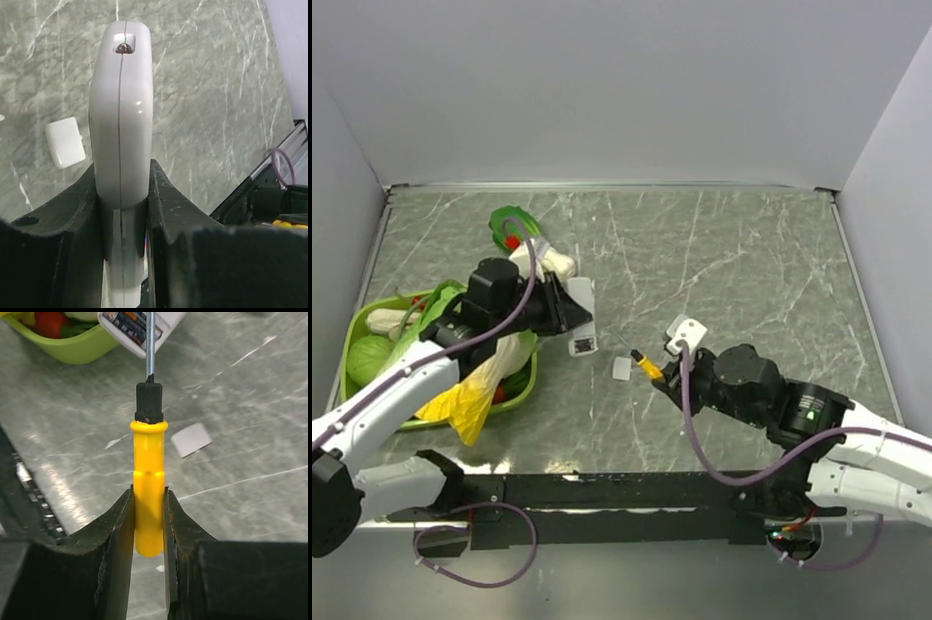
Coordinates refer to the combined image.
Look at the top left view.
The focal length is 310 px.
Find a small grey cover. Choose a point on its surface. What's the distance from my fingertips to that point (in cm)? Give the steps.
Where the fingertips would meet: pixel (129, 165), depth ≈ 14.9 cm
Small grey cover: pixel (65, 142), depth ≈ 32.5 cm
Forward = object depth - fingertip depth = 32.5 - 14.9 = 17.6 cm
Right of the fingertips ≈ -7.5 cm
Down from the fingertips ≈ -0.3 cm
Distance = √(forward² + right² + down²) = √(17.6² + (-7.5)² + (-0.3)²) = 19.1 cm
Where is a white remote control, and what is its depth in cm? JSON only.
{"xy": [120, 114], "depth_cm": 7.7}
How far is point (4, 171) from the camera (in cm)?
28.9
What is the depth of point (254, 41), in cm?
60.5
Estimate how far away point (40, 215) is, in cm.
8.0
